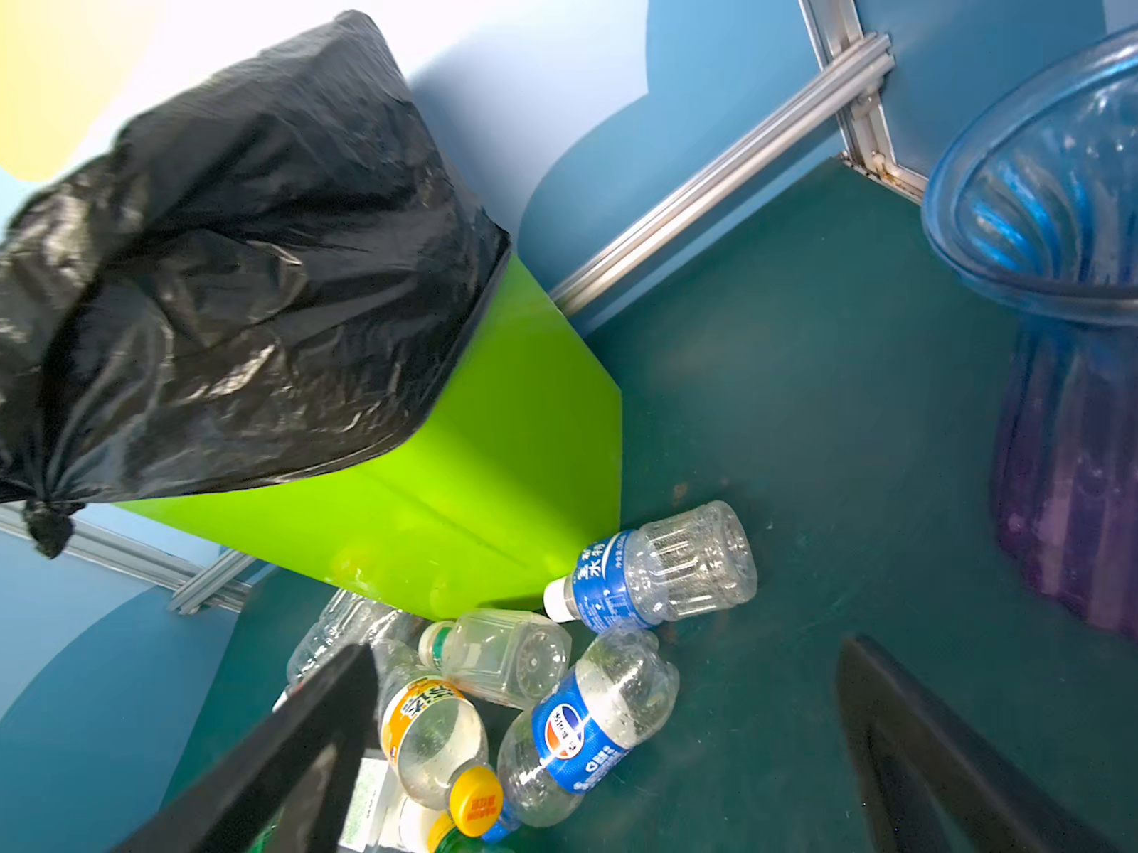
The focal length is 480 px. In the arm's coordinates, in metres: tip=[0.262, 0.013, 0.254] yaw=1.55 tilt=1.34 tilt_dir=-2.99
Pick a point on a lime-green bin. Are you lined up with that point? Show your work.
Lime-green bin: pixel (442, 528)
Spot straight below the gripper: (884, 820)
Gap right in the image ≈ -0.194 m
Gap up in the image ≈ 0.149 m
Image right, in the arm's axes = (cos(yaw), sin(yaw)) = (cos(1.55), sin(1.55)) = (0.021, 1.000)
Image up, in the arm's axes = (-sin(yaw), cos(yaw)) = (-1.000, 0.021)
Move = gap right × image right + gap up × image up = -0.194 × (0.021, 1.000) + 0.149 × (-1.000, 0.021) = (-0.153, -0.191) m
Goal = tip + move = (0.262, 0.013) + (-0.153, -0.191) = (0.109, -0.178) m
Distance to move = √((-0.153)² + (-0.191)²) = 0.245 m
Lined up (within 0.02 m)? 0.245 ≥ 0.02, so no
